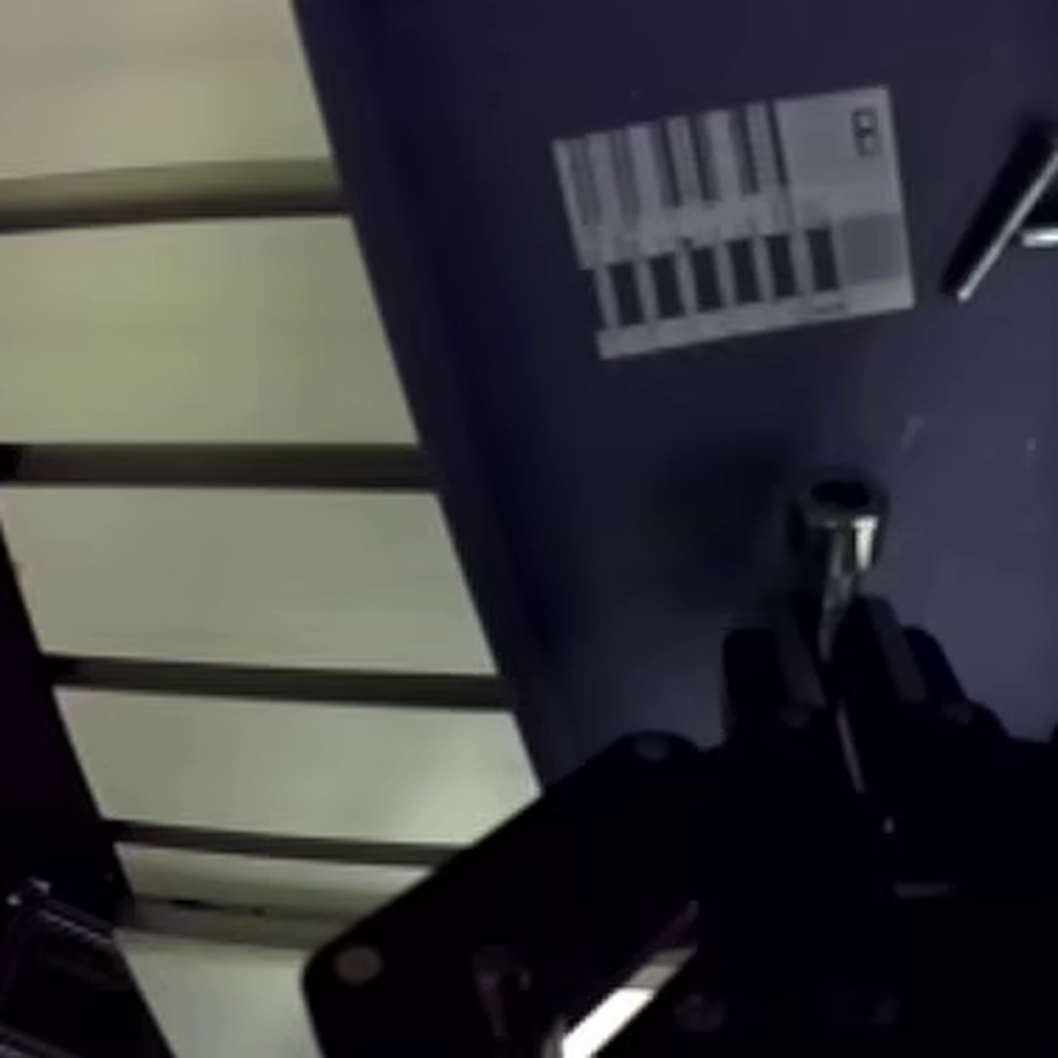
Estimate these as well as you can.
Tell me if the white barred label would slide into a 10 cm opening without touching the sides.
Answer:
Yes
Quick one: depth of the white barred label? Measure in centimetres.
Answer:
15.7 cm
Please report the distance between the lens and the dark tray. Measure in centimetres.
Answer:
17.3 cm
